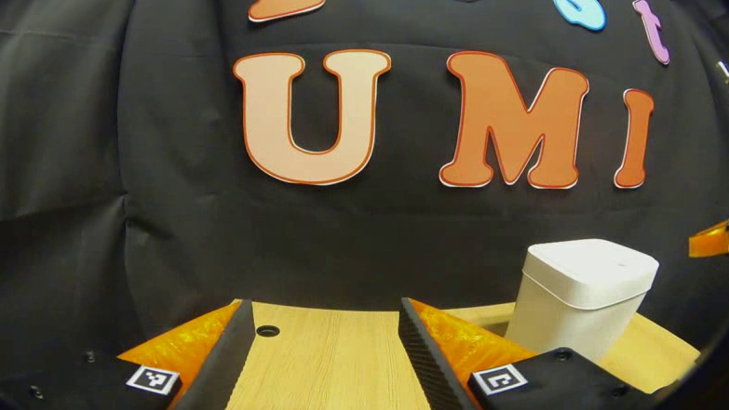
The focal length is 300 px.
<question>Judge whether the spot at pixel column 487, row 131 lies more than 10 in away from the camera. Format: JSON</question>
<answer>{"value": true}</answer>
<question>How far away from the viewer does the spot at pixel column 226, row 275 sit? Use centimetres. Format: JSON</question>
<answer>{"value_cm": 67.7}</answer>
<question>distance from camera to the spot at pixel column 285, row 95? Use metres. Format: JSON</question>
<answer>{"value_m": 0.570}</answer>
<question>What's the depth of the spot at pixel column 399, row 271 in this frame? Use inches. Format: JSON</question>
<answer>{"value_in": 26.3}</answer>
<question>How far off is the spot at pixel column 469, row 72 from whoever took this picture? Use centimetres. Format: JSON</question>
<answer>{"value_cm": 54.0}</answer>
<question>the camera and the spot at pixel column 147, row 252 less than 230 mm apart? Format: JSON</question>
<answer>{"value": false}</answer>
